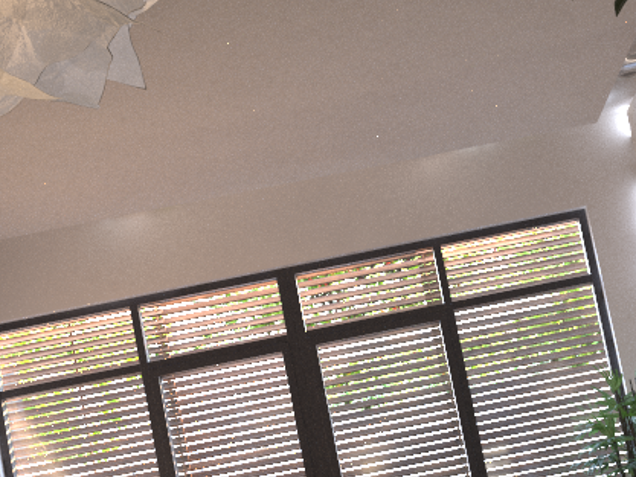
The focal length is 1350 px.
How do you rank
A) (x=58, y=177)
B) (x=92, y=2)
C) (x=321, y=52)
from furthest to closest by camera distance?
1. (x=58, y=177)
2. (x=321, y=52)
3. (x=92, y=2)

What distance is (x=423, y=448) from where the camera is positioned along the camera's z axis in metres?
9.81

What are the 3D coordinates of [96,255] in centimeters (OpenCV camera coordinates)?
(-161, 13, 1011)

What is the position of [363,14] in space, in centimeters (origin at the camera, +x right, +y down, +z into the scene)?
(23, -110, 677)

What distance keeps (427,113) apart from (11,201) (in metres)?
2.73

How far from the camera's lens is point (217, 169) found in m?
9.05

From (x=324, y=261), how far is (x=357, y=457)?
148 centimetres

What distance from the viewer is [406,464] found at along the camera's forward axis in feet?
32.2

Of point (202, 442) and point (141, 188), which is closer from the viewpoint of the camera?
point (141, 188)

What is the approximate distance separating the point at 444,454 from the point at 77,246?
311 centimetres

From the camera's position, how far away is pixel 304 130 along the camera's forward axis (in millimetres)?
8521

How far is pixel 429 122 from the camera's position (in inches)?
349

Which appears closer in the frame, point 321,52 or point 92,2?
point 92,2

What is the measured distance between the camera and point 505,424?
9.79 metres

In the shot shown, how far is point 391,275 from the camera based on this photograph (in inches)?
397

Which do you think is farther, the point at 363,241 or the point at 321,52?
the point at 363,241

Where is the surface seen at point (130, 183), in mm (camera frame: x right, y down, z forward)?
(-1215, -349, 9006)

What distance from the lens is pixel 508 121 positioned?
9172 mm

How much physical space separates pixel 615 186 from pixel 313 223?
2245mm

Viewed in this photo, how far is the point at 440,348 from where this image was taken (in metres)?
9.94

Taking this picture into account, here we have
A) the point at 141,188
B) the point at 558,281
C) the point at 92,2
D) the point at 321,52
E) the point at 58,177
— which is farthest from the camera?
the point at 558,281

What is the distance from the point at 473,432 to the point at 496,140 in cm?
211

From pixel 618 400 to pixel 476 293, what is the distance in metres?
1.53
